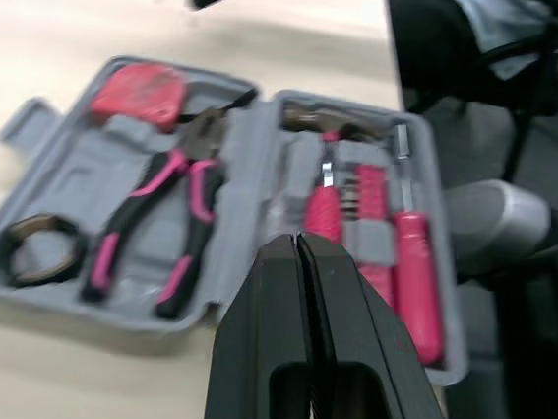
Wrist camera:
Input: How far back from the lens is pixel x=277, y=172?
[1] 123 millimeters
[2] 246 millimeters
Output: 2
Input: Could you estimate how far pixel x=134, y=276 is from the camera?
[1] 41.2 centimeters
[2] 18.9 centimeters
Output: 2
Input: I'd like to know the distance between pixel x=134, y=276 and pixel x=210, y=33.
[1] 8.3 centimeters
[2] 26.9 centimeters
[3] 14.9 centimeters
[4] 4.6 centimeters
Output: 2
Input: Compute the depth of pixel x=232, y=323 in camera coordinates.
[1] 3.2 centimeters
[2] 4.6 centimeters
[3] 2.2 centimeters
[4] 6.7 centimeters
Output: 4
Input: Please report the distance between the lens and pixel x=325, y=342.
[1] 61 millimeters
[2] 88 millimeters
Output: 1
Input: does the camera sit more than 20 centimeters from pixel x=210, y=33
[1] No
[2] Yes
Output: 2
